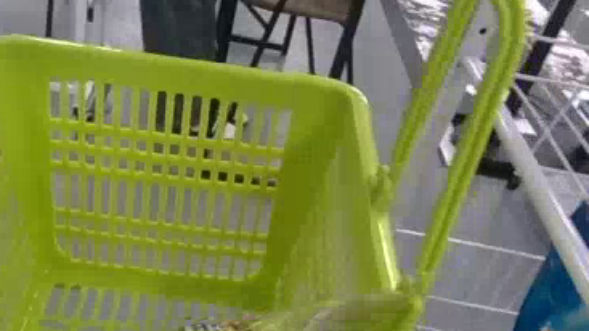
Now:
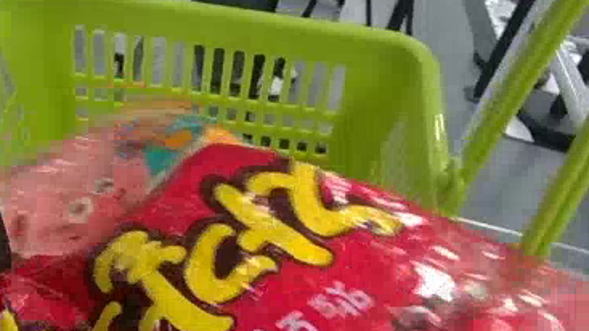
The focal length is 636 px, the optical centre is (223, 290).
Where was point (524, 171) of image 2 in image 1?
[467, 199]
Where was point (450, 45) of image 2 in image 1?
[386, 88]
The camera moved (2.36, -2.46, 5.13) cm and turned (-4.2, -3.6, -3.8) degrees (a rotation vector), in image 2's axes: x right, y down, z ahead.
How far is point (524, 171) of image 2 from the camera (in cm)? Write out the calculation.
Match in image 1: (467, 199)
Lens distortion: small
With the camera's turn undone = (467, 199) rotated by (4.2, 3.6, 3.8) degrees = (525, 166)
Disparity in y = 166 - 171 = -5 px, too small to triangulate
Depth by eye ≈ 215.7 cm
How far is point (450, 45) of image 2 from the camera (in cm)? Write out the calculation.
Match in image 1: (386, 88)
Lens distortion: small
With the camera's turn undone = (386, 88) rotated by (4.2, 3.6, 3.8) degrees = (450, 44)
Disparity in y = 44 - 45 = -1 px, too small to triangulate
Depth by eye ≈ 256.6 cm
